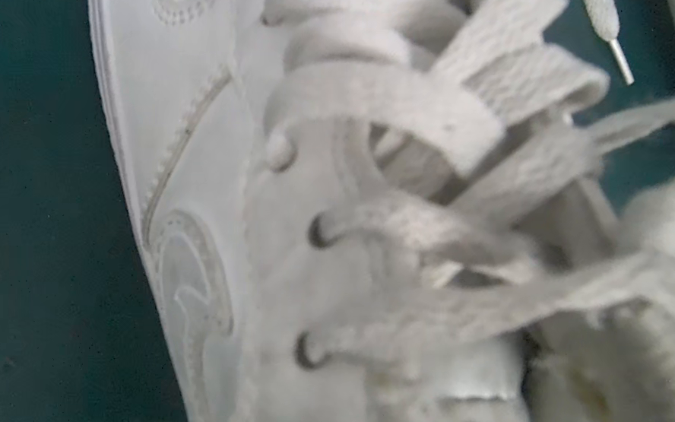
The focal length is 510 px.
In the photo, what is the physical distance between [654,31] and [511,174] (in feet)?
0.608

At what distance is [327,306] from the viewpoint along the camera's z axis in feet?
0.216

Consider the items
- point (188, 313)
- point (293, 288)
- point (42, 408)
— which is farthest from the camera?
point (42, 408)

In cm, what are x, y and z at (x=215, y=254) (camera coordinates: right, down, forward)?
(-2.2, 0.7, 9.0)

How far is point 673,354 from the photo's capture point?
0.067 metres

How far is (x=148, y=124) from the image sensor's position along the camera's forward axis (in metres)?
0.108

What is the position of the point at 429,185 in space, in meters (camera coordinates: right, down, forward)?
(0.013, -0.003, 0.079)

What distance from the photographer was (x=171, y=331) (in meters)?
0.105

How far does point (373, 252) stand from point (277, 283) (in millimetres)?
13

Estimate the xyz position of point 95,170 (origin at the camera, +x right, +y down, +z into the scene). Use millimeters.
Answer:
(-71, -11, 139)

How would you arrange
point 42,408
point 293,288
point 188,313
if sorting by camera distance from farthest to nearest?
point 42,408
point 188,313
point 293,288

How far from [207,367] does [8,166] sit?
0.086m

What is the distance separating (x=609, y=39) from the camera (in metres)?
0.216

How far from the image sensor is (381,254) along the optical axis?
6.9 cm

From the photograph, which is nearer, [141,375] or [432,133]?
[432,133]

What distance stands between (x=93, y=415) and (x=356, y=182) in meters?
0.113

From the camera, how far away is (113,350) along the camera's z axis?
13.9 cm

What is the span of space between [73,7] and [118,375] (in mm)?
101

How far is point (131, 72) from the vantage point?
0.368 ft

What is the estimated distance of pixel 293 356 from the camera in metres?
0.064

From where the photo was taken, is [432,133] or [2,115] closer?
[432,133]

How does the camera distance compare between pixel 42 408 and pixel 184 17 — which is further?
pixel 42 408

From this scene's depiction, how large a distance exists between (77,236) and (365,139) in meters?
0.100
